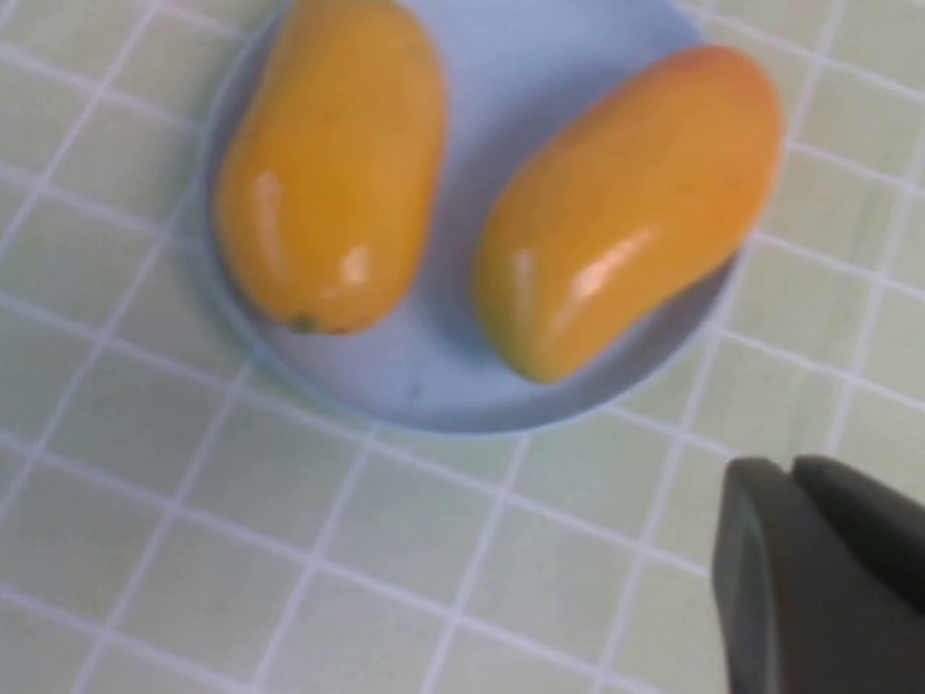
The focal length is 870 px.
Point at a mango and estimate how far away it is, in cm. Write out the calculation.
Pixel: (330, 161)
Edge pixels: (234, 139), (437, 188)
Apparent span = √((437 − 234)² + (188 − 139)²) = 209 px
True span ≈ 6.5 cm
Depth = focal length × true span / apparent span = 870 × 6.5 / 209 = 27.1 cm
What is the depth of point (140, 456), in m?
0.281
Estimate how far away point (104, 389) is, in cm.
28.6
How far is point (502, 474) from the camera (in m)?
0.290
